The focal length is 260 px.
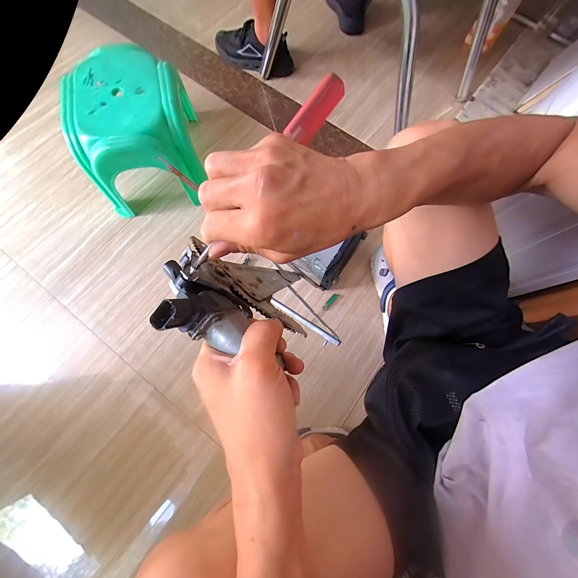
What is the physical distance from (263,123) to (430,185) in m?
0.772

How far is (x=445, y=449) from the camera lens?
12.66 inches

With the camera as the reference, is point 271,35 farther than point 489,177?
Yes

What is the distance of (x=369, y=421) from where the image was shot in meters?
0.426

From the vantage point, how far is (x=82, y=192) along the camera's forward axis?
730mm

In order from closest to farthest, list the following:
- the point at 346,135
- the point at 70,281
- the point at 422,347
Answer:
the point at 422,347 < the point at 70,281 < the point at 346,135

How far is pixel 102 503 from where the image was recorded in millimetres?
557

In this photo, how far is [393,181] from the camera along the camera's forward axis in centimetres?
19.5

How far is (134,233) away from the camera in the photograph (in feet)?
2.380

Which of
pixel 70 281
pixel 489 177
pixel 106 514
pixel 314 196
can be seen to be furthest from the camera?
pixel 70 281

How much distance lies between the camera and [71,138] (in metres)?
0.555

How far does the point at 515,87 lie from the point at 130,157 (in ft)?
3.666

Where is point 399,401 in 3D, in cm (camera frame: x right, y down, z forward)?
(14.3, 14.7, 33.8)

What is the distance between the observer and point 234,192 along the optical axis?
177 mm

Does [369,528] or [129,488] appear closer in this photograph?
[369,528]

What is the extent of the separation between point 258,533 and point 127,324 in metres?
0.666

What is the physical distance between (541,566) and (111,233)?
0.912 m

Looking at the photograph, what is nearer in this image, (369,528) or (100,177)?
(369,528)

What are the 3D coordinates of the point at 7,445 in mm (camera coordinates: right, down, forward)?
(-606, 338, 558)

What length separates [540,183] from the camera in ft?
0.815

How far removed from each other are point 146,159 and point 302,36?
0.735 metres

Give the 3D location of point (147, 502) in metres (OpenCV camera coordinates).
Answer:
(-0.309, 0.467, 0.567)

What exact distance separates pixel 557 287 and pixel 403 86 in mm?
530
